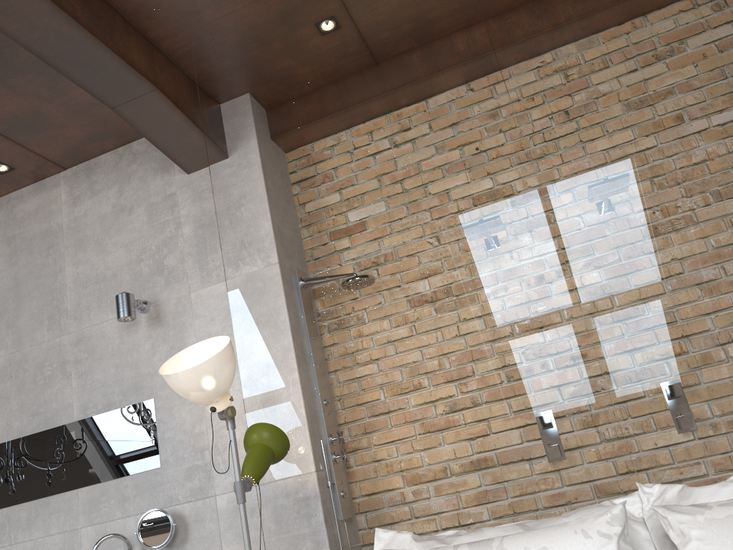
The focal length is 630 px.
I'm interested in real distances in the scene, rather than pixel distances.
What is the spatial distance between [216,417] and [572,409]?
1.94 meters

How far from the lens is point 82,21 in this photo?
277cm

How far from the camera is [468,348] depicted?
2416 mm

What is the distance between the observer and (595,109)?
2.49 metres

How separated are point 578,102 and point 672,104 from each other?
0.34m

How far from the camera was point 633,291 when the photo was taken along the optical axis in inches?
89.4

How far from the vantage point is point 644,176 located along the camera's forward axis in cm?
236

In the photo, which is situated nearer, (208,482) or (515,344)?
(515,344)

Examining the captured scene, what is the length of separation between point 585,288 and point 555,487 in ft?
2.34

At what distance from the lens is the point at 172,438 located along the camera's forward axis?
3.46m

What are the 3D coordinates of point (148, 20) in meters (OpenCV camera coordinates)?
(-1.09, -1.28, 3.18)

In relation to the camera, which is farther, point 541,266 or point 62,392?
point 62,392

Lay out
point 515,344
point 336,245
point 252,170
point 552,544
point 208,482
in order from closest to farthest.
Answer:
point 552,544 → point 515,344 → point 336,245 → point 252,170 → point 208,482

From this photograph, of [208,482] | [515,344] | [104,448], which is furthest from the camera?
[104,448]

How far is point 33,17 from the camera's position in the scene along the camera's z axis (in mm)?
2648

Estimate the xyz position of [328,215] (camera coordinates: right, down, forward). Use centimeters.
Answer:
(-17, -26, 276)

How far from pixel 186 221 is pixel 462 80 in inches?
75.1

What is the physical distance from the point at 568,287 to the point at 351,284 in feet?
2.82

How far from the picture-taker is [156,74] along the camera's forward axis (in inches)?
128

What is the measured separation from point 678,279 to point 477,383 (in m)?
0.80

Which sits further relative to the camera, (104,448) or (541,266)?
(104,448)

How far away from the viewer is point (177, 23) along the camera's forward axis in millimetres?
3243

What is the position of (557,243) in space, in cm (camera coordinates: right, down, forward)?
(72, -12, 240)
